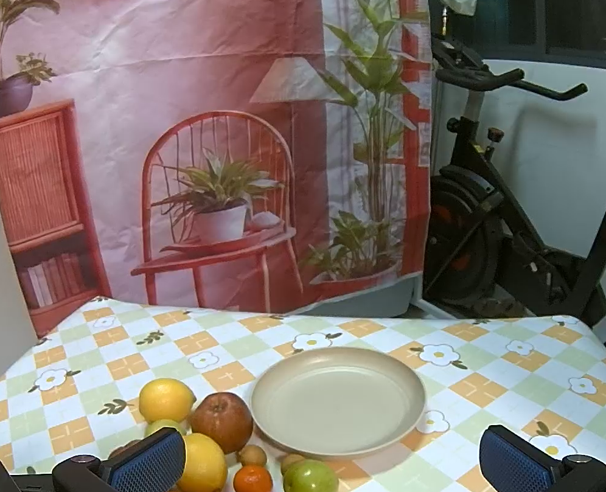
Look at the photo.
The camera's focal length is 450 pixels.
### Seen from the camera, which is farther off, the large yellow citrus near <203, 463> or the beige plate near <341, 440>?
The beige plate

### Which is at less depth: the red apple near <222, 421> or the point at <389, 238>?
The red apple near <222, 421>

### What's the range from the camera to the exercise bike near <524, 224>?
1.269 m

### Work out which of the green apple near <311, 484> and the pink printed backdrop near <206, 98> is closer to the camera.
The green apple

### Who's farther from the camera here, the point at <44, 203> or the worktop near <475, 385>?
The point at <44, 203>

### How much distance separates the camera from the point at <449, 409>?
0.474 m

### What's the camera's distance to the point at <39, 258>?
0.921 m

